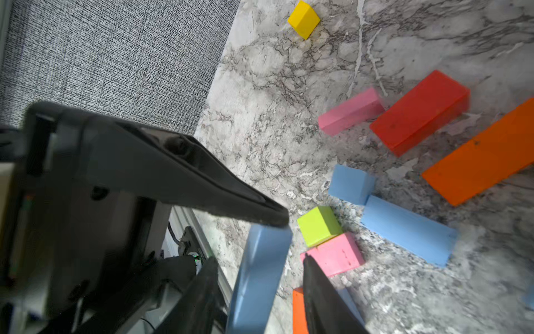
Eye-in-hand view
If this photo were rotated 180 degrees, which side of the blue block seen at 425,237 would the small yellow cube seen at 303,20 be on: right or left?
right
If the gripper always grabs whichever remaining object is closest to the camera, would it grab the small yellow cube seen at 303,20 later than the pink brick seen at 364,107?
yes
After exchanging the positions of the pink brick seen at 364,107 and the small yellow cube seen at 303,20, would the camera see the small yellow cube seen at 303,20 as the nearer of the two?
yes
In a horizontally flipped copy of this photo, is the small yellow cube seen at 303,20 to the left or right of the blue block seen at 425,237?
right
